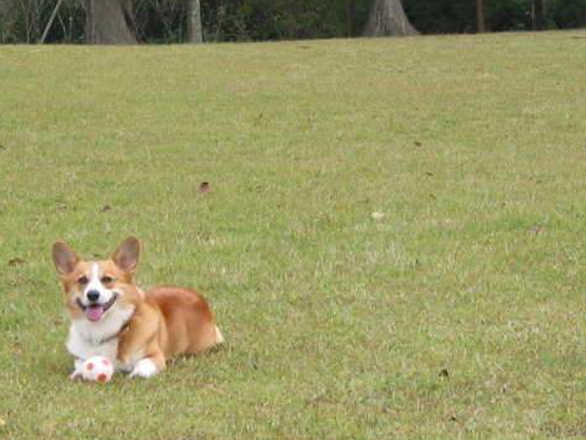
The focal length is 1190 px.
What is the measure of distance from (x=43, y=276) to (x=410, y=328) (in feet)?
7.05

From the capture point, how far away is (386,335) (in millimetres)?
5526

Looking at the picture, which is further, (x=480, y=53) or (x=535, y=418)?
(x=480, y=53)

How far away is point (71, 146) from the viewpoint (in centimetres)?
1055

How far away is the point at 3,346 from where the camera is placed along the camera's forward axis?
17.9ft

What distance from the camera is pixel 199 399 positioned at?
4.70m

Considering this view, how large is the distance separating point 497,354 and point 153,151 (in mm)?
5710

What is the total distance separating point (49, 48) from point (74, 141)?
11.0 metres

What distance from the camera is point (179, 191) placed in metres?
8.74

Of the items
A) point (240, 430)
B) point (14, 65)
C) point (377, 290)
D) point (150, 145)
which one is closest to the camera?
point (240, 430)

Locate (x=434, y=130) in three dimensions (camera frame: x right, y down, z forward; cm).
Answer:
(138, -87, 1166)

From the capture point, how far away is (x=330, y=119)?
12.4 metres

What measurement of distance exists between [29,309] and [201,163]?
13.3 feet

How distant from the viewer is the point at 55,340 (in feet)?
18.1

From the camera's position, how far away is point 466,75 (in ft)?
54.4

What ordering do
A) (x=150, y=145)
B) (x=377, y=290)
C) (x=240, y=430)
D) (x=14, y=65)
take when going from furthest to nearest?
(x=14, y=65) > (x=150, y=145) > (x=377, y=290) > (x=240, y=430)

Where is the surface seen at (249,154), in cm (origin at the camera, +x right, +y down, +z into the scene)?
(-38, -57, 1029)

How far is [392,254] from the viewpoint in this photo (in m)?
6.97

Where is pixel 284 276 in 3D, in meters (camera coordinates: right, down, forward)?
(-0.05, 0.31, 6.55)

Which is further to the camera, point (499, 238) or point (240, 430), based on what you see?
point (499, 238)

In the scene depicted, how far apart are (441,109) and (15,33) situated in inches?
1038

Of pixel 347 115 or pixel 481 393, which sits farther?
pixel 347 115

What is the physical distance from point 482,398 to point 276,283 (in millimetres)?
1922
